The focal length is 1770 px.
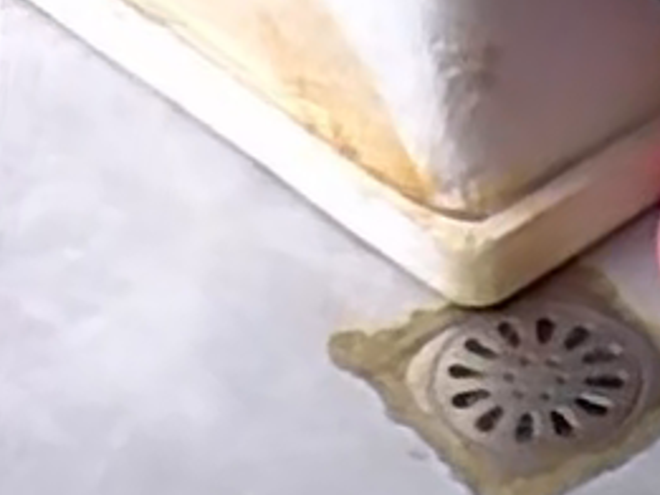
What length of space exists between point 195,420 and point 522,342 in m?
0.130

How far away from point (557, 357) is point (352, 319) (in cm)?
8.4

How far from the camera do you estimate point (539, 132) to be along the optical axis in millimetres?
674

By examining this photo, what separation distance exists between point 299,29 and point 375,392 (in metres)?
0.150

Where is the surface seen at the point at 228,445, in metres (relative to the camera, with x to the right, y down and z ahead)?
(-0.038, 0.075, 0.674)

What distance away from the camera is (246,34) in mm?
739

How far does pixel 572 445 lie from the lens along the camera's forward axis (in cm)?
63.9

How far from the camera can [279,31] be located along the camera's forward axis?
0.719m

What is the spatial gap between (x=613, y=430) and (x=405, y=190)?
12.8 centimetres

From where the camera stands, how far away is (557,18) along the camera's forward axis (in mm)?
633

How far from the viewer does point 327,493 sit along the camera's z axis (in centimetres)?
64.0

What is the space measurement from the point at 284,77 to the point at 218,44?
0.038m

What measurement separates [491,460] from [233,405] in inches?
4.31

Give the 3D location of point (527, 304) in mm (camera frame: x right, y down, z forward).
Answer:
(78, 22, 691)

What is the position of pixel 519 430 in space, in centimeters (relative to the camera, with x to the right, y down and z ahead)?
(7.0, 6.8, 65.1)

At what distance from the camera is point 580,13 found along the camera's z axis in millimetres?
636

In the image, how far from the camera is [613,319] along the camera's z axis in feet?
2.256

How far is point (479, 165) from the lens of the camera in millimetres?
665
